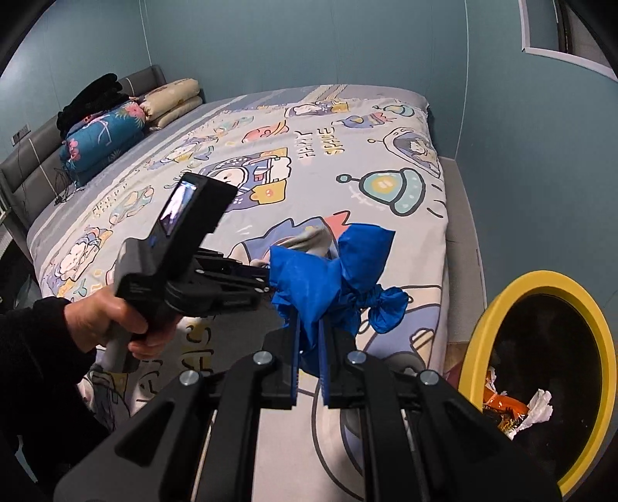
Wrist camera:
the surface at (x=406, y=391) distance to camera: 2.6 inches
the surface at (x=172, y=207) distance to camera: 6.7 inches
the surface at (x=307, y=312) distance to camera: 4.1 inches
